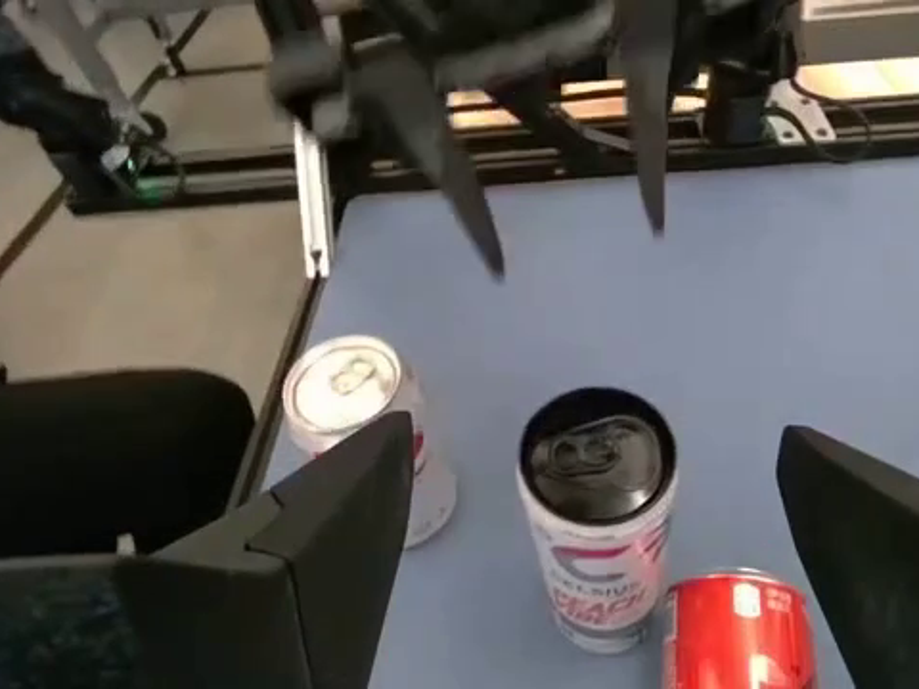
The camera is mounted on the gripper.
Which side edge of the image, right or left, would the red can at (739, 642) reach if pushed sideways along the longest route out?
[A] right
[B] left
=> [B] left
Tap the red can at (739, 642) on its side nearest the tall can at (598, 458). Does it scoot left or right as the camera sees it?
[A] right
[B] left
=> [A] right
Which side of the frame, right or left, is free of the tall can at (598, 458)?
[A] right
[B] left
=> [B] left
